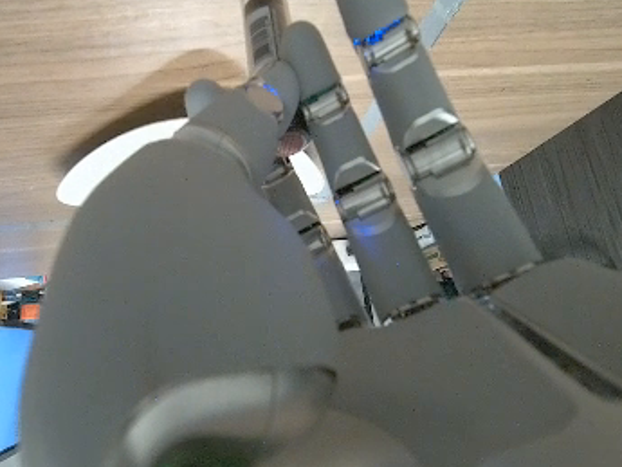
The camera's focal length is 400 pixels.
- how far away is pixel <393, 164> from the camera in this shot
(a) 133.2cm
(b) 226.3cm
(c) 78.5cm
(d) 46.2cm
- d
- how far away is pixel <473, 114> from the camera in this shot
(a) 38.6cm
(b) 161.4cm
(c) 79.0cm
- a
- how far away is pixel <237, 44> from the camera in this shot
(a) 24.1cm
(b) 36.6cm
- a
- how far away is pixel <538, 226> from the camera in this shot
(a) 190.0cm
(b) 84.2cm
(c) 126.5cm
- c
